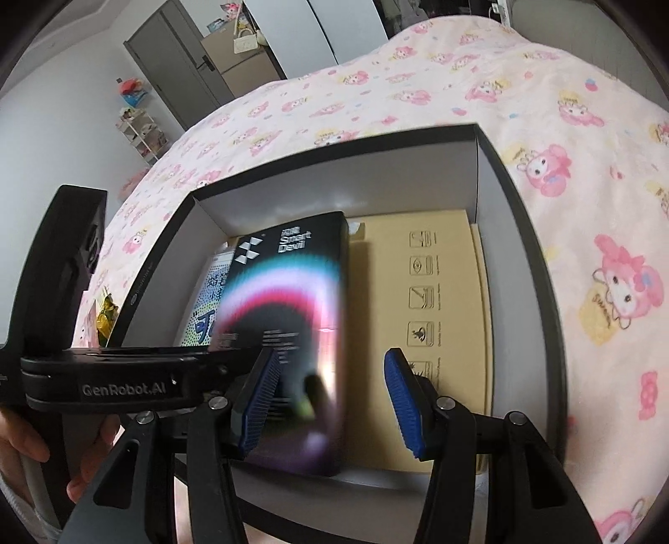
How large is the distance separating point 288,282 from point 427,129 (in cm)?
14.9

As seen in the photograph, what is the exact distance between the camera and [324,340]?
0.449 feet

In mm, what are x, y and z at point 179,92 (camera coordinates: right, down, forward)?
(-1610, -2070, 1799)

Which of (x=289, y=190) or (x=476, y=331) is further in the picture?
(x=289, y=190)

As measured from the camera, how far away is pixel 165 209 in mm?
528

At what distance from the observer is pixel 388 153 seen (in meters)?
0.177

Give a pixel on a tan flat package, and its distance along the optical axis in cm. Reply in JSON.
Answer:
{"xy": [439, 301], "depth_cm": 17.2}

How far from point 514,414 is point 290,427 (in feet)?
0.342

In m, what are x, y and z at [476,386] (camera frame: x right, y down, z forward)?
(0.091, 0.063, 0.135)

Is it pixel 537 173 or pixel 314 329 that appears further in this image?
pixel 537 173

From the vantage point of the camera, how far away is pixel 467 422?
0.063 m

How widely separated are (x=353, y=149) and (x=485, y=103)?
31.7cm

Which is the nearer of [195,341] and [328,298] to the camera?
[328,298]

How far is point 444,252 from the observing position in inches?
7.48

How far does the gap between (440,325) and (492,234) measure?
78 mm

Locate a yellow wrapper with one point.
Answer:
[107,316]

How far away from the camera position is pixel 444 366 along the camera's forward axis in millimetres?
149

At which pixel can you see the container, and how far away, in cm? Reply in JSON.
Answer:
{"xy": [293, 318], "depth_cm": 14.7}

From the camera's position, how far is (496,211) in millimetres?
142

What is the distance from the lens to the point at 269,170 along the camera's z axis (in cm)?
21.2
